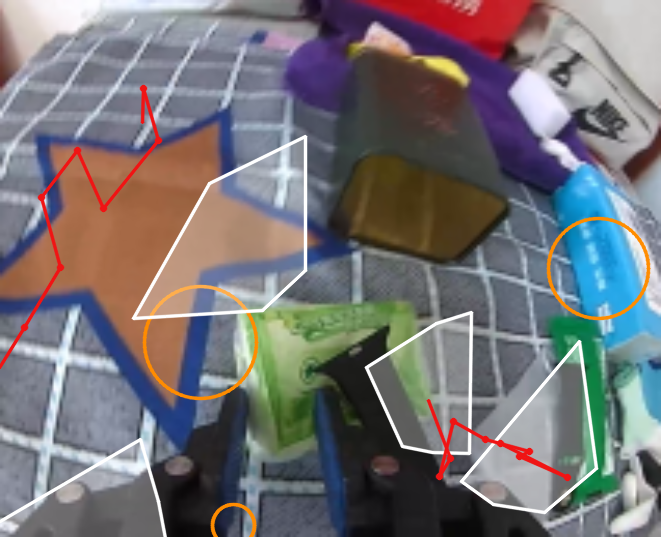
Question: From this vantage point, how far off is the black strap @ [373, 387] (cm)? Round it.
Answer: About 12cm.

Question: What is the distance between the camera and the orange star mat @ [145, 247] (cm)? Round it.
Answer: About 15cm.

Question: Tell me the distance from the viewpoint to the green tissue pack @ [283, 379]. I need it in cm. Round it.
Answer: About 11cm.

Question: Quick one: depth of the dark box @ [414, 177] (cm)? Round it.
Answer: About 15cm.

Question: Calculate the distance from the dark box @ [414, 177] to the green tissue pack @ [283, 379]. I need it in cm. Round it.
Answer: About 10cm.

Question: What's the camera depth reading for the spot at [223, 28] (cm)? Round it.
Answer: About 28cm.

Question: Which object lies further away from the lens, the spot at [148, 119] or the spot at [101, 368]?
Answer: The spot at [148, 119].

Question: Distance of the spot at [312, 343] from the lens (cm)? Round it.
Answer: About 12cm.

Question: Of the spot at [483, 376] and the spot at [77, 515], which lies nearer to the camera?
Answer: The spot at [77, 515].

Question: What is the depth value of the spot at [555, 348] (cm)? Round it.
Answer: About 20cm.

